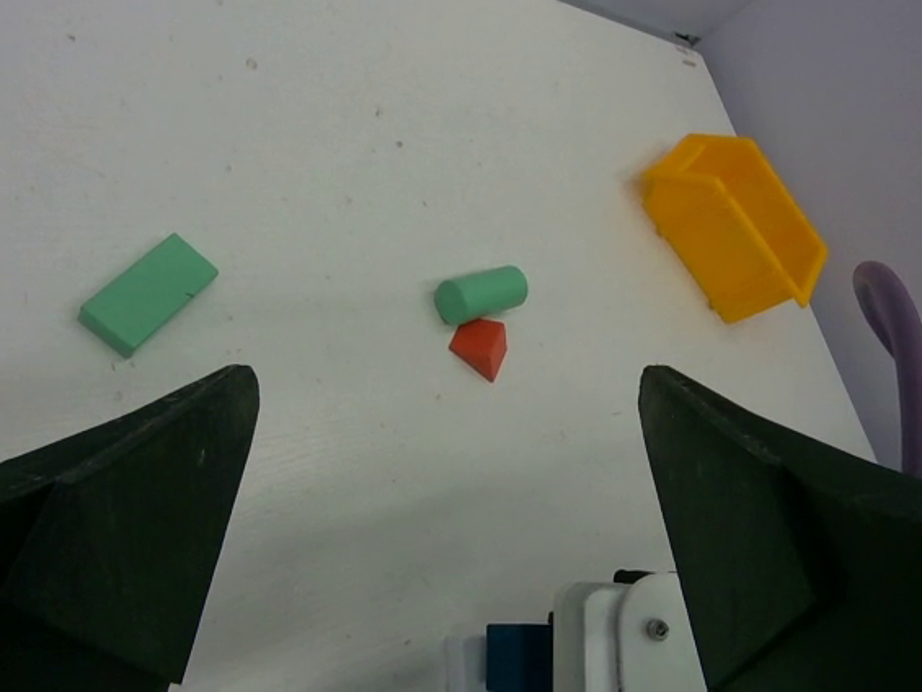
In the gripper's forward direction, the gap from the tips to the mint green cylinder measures 7.4 inches.
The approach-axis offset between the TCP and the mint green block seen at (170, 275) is 5.3 inches.
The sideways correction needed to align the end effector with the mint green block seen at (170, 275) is 5.5 inches left.
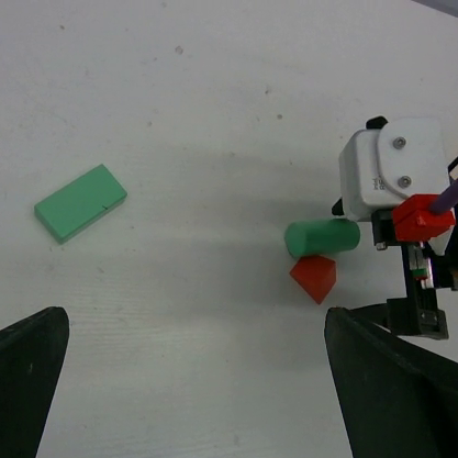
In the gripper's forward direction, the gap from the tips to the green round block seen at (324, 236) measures 6.8 inches.
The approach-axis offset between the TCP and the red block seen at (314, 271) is 6.3 inches.
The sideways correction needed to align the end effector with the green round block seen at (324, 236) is 3.9 inches right.
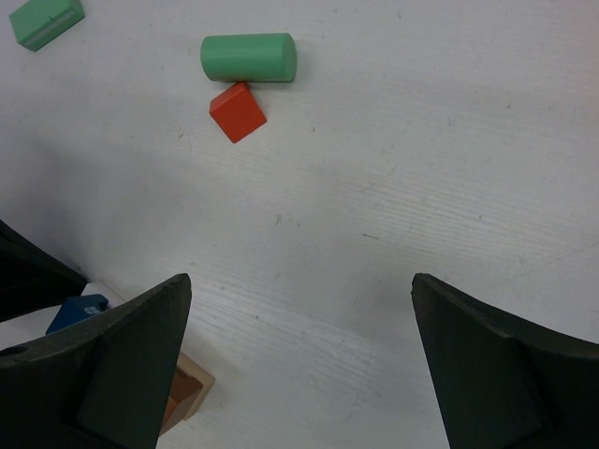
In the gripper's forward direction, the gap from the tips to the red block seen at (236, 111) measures 5.3 inches.
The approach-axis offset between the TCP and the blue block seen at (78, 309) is 1.1 inches.
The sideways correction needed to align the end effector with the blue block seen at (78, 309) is 5.7 inches left.
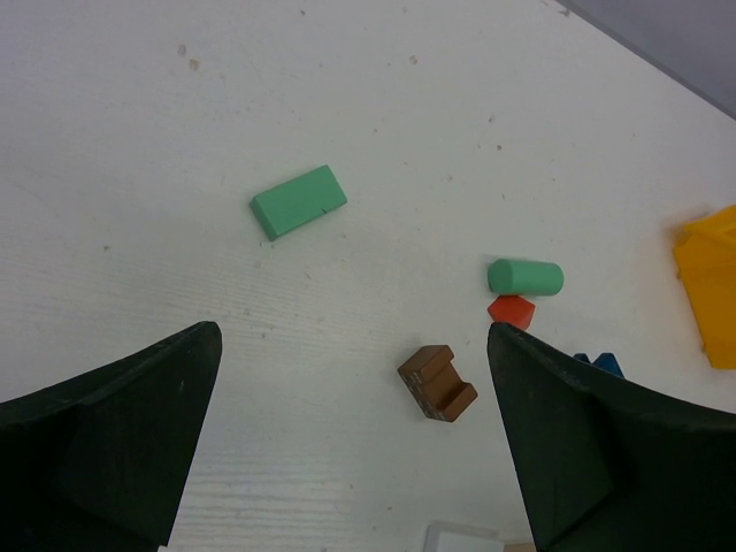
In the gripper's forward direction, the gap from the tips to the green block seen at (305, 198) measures 6.2 inches.
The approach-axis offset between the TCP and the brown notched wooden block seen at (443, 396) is 2.6 inches.
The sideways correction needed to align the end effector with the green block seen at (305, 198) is 1.5 inches left.
